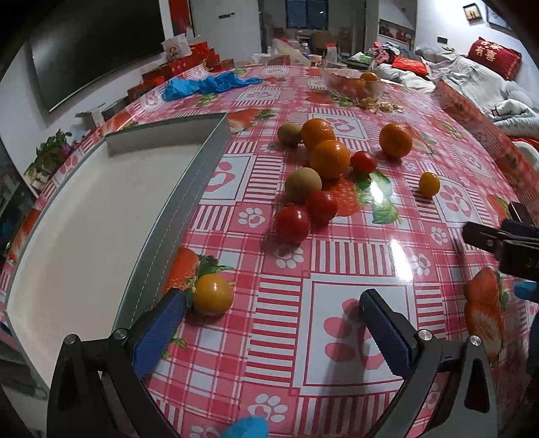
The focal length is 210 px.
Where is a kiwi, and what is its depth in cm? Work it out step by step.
Position in the image: (304, 181)
Opposite edges: (286, 196), (317, 172)
Apparent size = √((317 − 286)² + (196 − 172)²) = 39 px
True size ≈ 2.9 cm
Distance from the camera = focal length × true size / apparent size = 210 × 2.9 / 39 = 15.6 cm
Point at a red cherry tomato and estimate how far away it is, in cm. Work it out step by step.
Position in the image: (290, 222)
Opposite edges: (288, 205), (296, 244)
Apparent size = √((296 − 288)² + (244 − 205)²) = 40 px
True size ≈ 2.5 cm
Distance from the camera = focal length × true size / apparent size = 210 × 2.5 / 40 = 13.1 cm
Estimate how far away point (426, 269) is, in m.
0.118
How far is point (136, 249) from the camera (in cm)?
13.5
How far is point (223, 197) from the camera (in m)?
0.166
